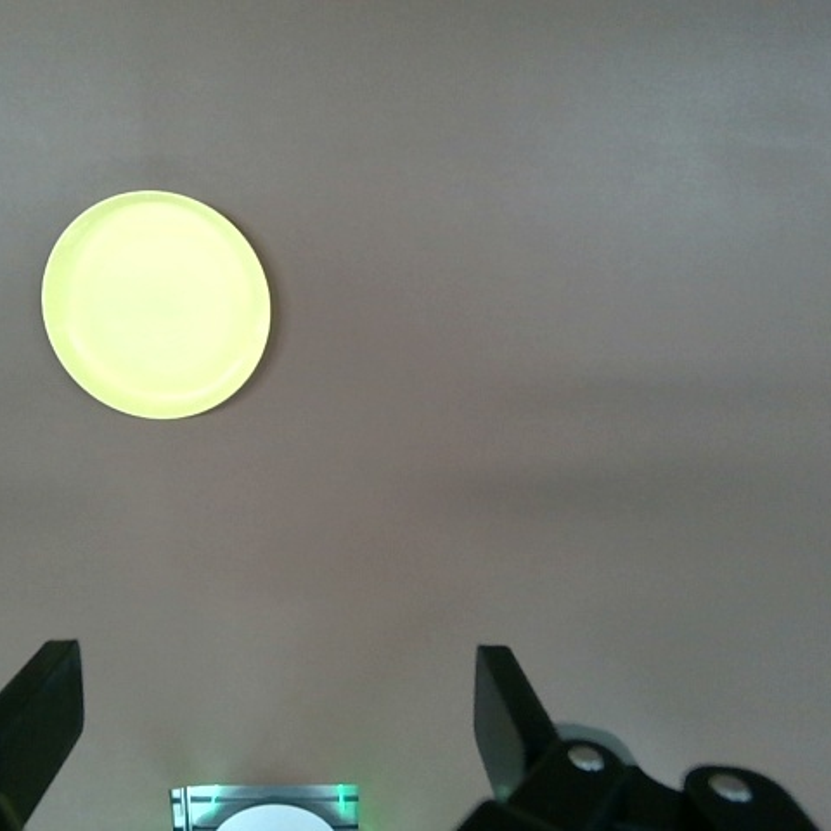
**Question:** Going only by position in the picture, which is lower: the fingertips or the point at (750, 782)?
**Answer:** the point at (750, 782)

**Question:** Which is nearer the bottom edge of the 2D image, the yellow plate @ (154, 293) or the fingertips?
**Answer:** the fingertips

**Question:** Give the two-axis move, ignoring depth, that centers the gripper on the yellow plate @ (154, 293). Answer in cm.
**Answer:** left 13.0 cm and up 11.7 cm

